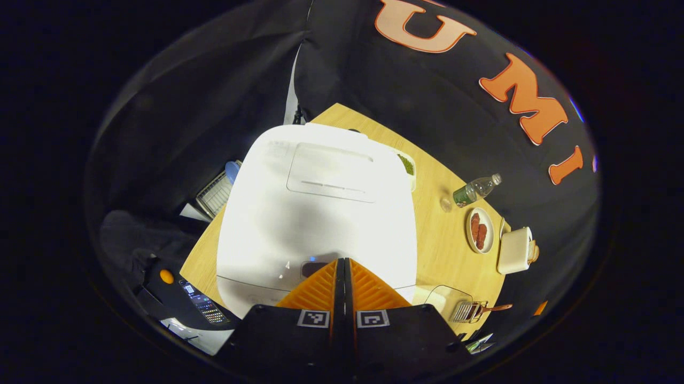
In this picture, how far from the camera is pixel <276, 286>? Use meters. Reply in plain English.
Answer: Measured from the camera, pixel <276, 286> is 0.136 m away.
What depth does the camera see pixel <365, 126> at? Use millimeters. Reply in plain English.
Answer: Along the camera's viewing axis, pixel <365, 126> is 603 mm out.
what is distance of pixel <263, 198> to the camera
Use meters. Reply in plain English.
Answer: The camera sees pixel <263, 198> at a depth of 0.176 m.
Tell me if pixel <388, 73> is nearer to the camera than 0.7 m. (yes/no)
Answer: Yes
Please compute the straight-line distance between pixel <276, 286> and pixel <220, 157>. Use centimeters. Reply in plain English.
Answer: From pixel <276, 286> to pixel <220, 157> it is 75.0 cm.
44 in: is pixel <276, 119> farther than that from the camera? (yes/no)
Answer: No
